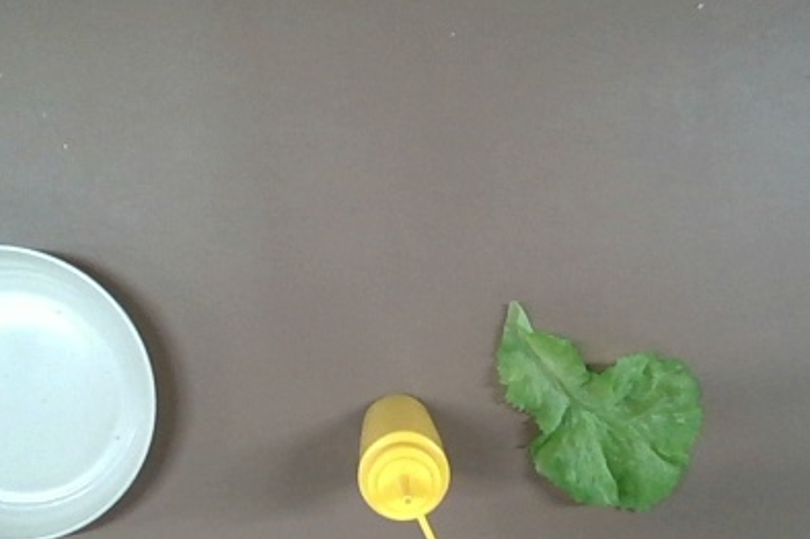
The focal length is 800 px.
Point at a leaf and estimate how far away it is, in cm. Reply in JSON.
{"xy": [621, 428], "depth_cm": 54.7}
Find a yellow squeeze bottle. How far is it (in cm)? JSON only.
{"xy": [401, 459], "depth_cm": 40.4}
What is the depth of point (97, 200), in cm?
52.9
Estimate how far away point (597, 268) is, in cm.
54.6
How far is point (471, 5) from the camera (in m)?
0.524
